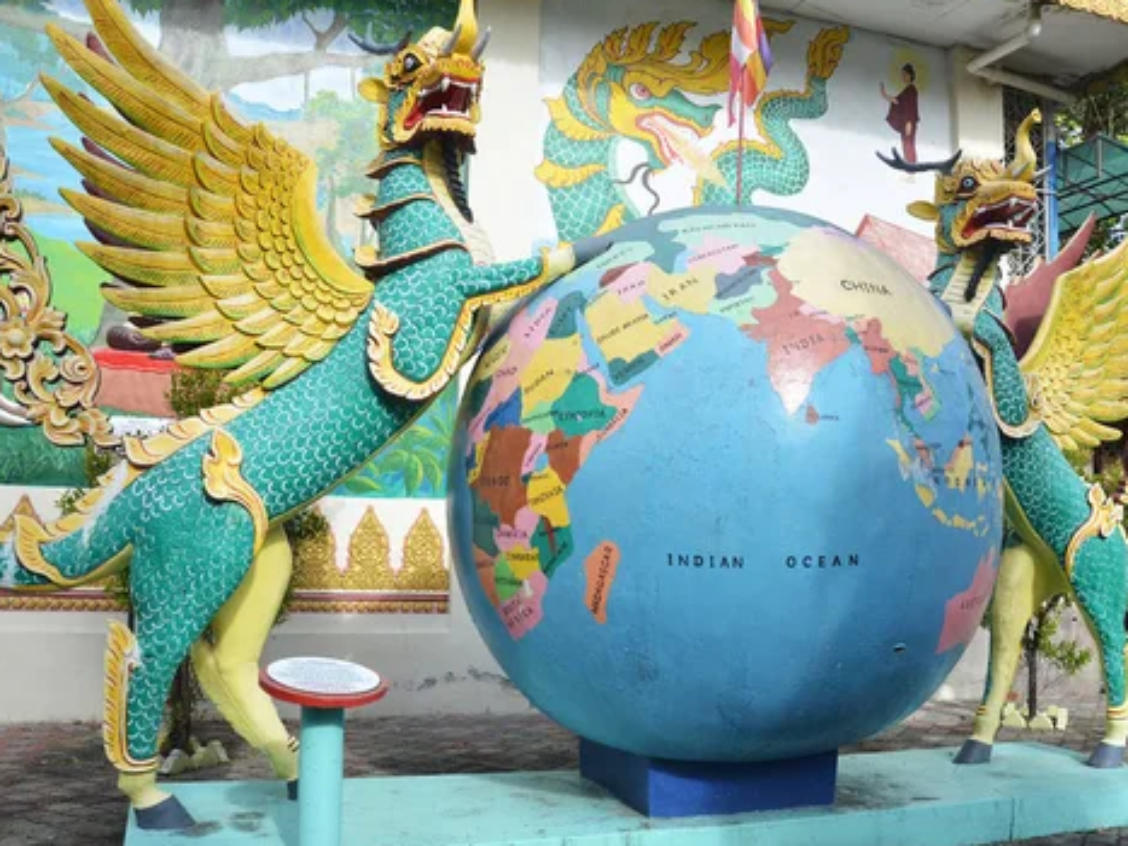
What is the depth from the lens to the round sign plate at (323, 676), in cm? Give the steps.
Edge pixels: (265, 670), (381, 681)
True size parallel to the image plane ≈ 39.1 cm
Apparent size = √((381 - 265)² + (681 - 670)²) = 117 px
Focal length ≈ 1190 px
Distance from the camera = focal length × true size / apparent size = 1190 × 39.1 / 117 = 397.7 cm
